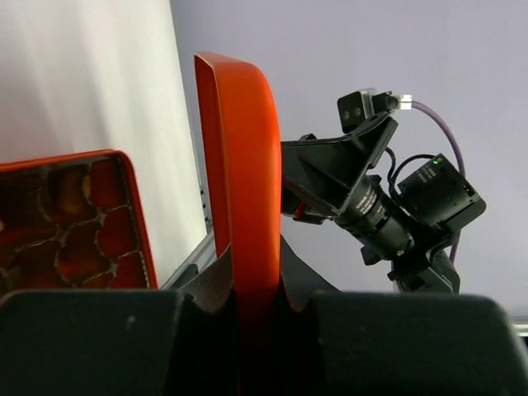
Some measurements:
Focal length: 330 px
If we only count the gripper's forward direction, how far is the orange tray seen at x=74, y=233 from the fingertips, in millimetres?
About 51 millimetres.

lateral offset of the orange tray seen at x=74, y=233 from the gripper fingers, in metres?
Left 0.135 metres.

